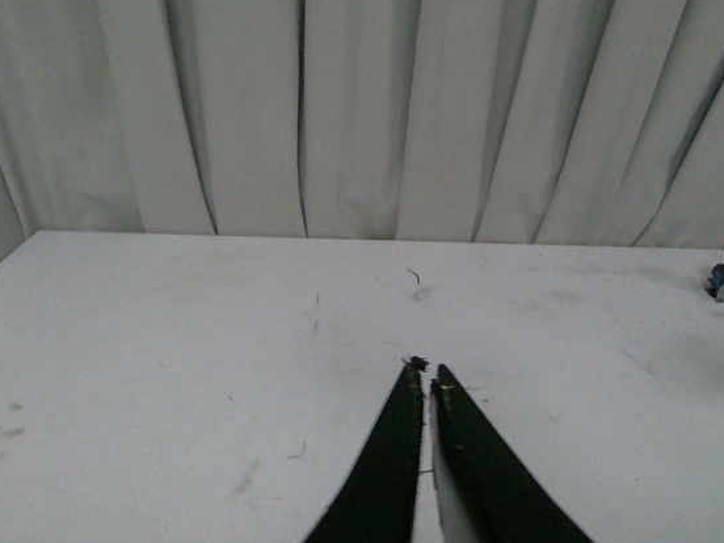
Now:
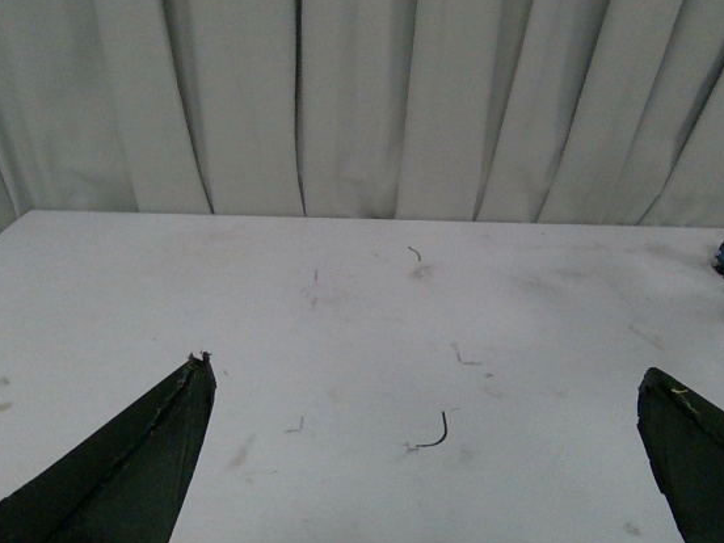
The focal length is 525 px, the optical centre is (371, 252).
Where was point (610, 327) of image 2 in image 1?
[604, 351]
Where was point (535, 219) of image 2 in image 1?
[532, 240]
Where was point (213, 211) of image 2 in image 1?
[217, 232]
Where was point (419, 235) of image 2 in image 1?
[418, 256]
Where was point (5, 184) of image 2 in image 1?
[14, 205]
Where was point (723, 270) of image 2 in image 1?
[715, 293]
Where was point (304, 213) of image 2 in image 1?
[306, 233]
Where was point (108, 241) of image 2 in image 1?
[114, 262]
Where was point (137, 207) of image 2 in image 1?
[142, 228]
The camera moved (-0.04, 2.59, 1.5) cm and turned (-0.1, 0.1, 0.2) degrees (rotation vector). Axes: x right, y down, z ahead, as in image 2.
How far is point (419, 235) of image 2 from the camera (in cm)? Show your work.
Same point in image 1: (418, 256)
Lens distortion: small
Corrected for the turn = (418, 256) rotated by (0.1, -0.1, -0.2) degrees = (417, 255)
Shift in y = 255 - 235 = 20 px
Pixels from centre = 255 - 252 = 3 px
Depth = (focal length * move down - pixels from centre * move ahead) / shift = (525 * 2.59 - 3 * 1.5) / 20 = (1359.75 - 4.5) / 20 = 1355.25 / 20 = 67.8 cm
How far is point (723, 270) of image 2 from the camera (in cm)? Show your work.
Same point in image 1: (715, 293)
Lens distortion: small
Corrected for the turn = (715, 293) rotated by (0.1, -0.1, -0.2) degrees = (714, 291)
Shift in y = 291 - 270 = 21 px
Pixels from centre = 291 - 252 = 39 px
Depth = (focal length * move down - pixels from centre * move ahead) / shift = (525 * 2.59 - 39 * 1.5) / 21 = (1359.75 - 58.5) / 21 = 1301.25 / 21 = 62.0 cm
